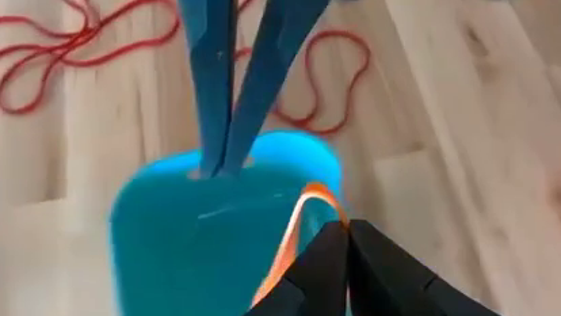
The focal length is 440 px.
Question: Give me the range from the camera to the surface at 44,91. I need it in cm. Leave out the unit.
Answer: 28.3

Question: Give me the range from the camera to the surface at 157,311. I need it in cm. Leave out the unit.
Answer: 20.9

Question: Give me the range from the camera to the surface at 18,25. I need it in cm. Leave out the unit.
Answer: 30.3

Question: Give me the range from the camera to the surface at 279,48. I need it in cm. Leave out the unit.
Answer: 11.7

